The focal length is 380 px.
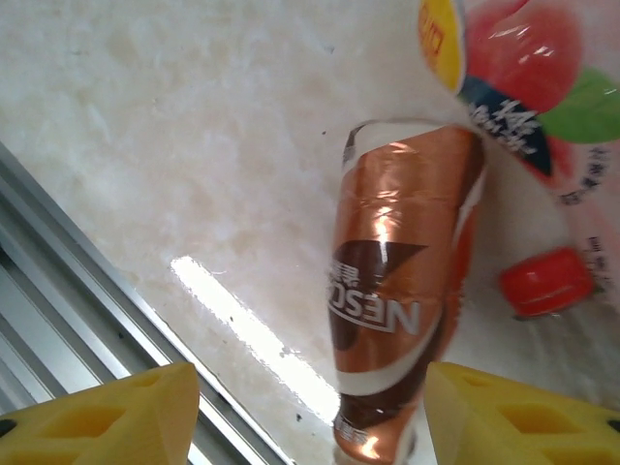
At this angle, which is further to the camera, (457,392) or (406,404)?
(406,404)

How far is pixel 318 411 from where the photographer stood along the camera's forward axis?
0.194 m

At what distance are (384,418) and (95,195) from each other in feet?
0.659

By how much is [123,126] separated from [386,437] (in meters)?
0.217

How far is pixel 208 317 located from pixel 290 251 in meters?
0.058

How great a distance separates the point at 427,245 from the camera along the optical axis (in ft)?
0.434

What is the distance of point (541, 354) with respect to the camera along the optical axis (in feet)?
0.577

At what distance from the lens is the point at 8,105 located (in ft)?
0.803

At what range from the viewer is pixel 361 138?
143 mm

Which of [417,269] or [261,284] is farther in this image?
[261,284]

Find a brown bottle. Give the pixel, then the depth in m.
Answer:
(387, 291), 0.135 m

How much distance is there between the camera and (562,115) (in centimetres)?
12.8

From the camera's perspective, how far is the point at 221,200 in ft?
0.693

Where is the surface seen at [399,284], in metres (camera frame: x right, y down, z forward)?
(0.031, 0.017, 0.134)

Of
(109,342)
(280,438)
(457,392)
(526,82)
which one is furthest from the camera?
(109,342)

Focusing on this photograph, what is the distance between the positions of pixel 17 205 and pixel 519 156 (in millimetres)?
284

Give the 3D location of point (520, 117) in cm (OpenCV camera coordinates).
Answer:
(7.8, -4.4, 13.9)

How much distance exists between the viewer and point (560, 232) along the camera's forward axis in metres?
0.178
